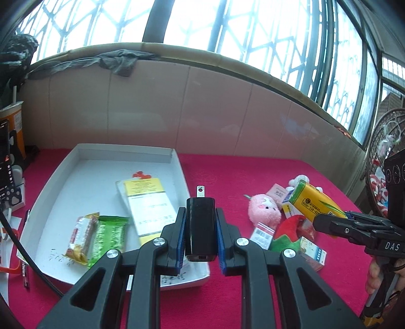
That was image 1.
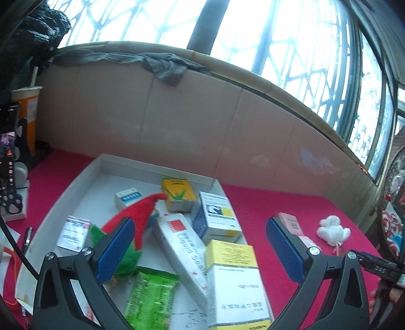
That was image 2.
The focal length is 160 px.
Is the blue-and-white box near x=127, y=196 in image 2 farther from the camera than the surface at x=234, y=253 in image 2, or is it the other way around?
Out of the blue-and-white box near x=127, y=196 in image 2 and the surface at x=234, y=253 in image 2, the one further from the camera is the blue-and-white box near x=127, y=196 in image 2.
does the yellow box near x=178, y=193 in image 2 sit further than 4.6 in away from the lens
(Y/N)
Y
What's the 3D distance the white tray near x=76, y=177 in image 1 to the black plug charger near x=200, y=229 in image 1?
Going straight from the white tray near x=76, y=177 in image 1 to the black plug charger near x=200, y=229 in image 1 covers 12 in.
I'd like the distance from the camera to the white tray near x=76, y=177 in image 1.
Relative to the camera, the white tray near x=76, y=177 in image 1 sits at a depth of 10 in.
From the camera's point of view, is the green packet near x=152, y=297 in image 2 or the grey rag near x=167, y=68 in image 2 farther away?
Comparing how far the grey rag near x=167, y=68 in image 2 and the green packet near x=152, y=297 in image 2 are from the camera, the farther is the grey rag.
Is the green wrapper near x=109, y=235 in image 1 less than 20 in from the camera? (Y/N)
Y
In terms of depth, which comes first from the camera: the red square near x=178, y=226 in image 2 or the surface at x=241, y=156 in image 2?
Comparing the red square near x=178, y=226 in image 2 with the surface at x=241, y=156 in image 2, the nearer to the camera is the red square near x=178, y=226 in image 2.
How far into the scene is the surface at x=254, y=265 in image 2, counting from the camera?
Measured from the camera, the surface at x=254, y=265 in image 2 is 6 in away.
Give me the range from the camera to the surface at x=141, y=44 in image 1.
The camera's distance to the surface at x=141, y=44 in image 1 comes out to 11 in.
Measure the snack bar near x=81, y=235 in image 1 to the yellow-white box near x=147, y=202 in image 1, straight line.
The distance of the snack bar near x=81, y=235 in image 1 from the yellow-white box near x=147, y=202 in image 1 is about 4 in.
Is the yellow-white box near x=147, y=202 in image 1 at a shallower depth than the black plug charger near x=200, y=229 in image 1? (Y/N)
N
